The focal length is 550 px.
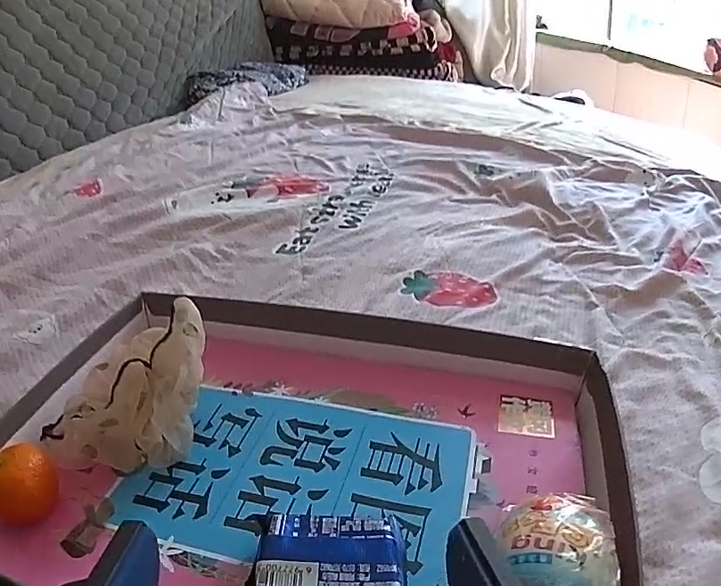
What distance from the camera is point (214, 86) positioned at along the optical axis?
4.136ft

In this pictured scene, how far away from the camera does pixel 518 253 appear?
0.495 metres

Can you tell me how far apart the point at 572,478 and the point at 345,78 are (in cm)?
156.7

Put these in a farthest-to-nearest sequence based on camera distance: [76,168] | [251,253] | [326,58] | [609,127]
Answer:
[326,58] → [609,127] → [76,168] → [251,253]

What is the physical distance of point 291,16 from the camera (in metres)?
1.734

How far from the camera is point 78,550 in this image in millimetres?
202

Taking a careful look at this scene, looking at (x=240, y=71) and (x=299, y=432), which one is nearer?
(x=299, y=432)

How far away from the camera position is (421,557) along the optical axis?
21.0cm

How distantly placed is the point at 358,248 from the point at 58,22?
33.62 inches

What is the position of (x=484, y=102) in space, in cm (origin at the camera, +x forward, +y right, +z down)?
(134.4, 32.4, -50.2)

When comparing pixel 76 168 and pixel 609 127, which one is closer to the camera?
pixel 76 168

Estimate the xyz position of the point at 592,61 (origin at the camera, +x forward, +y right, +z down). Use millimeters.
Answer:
(2411, 1165, -1193)

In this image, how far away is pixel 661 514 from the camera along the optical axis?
232 millimetres

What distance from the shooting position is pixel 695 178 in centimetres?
75.0

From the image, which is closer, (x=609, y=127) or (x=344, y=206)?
(x=344, y=206)

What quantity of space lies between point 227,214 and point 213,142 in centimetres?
30.3

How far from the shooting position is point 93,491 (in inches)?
9.25

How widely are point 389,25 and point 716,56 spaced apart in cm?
174.6

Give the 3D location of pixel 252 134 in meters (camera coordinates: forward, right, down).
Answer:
(0.833, -0.164, -0.255)

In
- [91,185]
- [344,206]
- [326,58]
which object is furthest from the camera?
[326,58]

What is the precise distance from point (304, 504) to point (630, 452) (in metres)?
0.186

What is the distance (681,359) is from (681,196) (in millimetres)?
446

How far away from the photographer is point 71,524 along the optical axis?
0.215 meters
